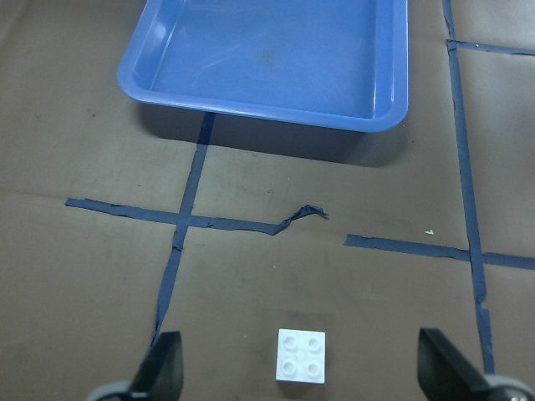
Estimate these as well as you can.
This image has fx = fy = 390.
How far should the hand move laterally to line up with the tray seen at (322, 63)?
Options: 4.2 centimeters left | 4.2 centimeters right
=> 4.2 centimeters right
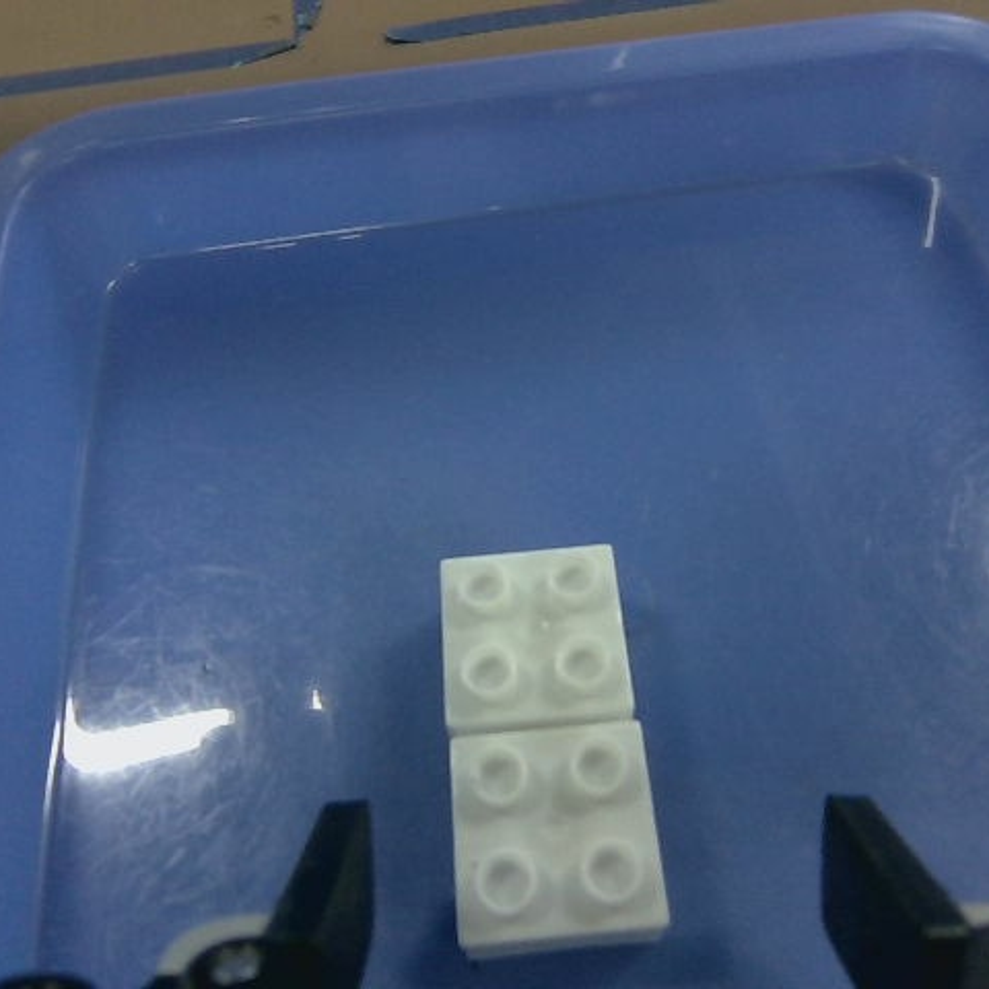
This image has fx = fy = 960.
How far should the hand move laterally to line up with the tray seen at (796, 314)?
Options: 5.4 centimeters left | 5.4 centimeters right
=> 5.4 centimeters right
